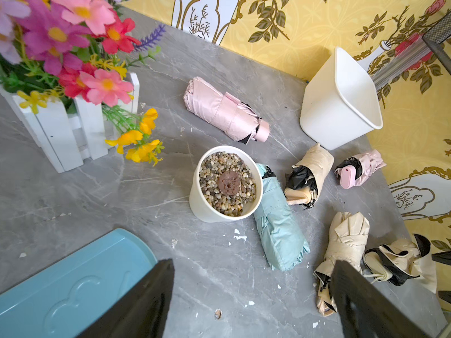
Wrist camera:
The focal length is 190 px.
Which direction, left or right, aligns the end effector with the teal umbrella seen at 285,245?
Right.
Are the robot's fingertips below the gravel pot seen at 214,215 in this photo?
Yes.
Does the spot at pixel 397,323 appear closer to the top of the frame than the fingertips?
No.
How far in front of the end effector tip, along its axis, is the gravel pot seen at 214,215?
Around 0.106 m.
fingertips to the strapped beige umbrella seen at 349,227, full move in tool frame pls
Right by 0.193 m, down by 0.181 m, forward by 0.213 m.
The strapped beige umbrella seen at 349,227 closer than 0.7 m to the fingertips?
Yes.
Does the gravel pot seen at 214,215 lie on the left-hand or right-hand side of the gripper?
Left.
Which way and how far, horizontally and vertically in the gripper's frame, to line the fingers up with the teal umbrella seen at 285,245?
Right by 0.053 m, down by 0.143 m.
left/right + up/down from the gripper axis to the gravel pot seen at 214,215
Left by 0.041 m, down by 0.059 m.
